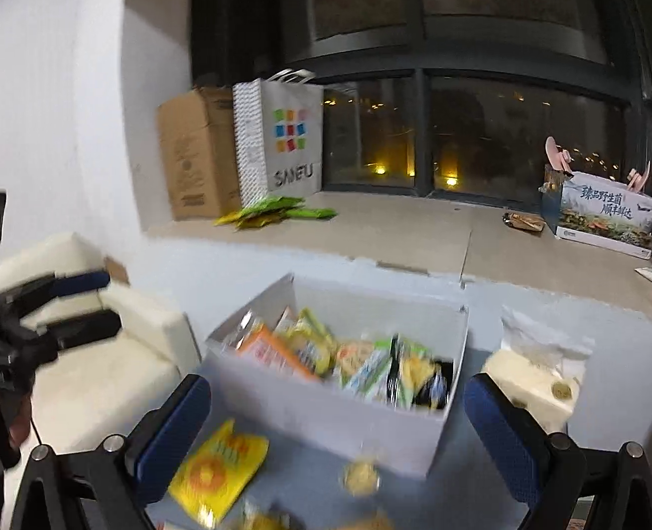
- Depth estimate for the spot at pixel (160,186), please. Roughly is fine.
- 869mm
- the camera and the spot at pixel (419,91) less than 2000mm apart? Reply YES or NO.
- YES
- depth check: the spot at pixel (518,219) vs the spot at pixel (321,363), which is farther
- the spot at pixel (518,219)
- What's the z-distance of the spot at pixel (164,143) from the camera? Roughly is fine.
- 818mm
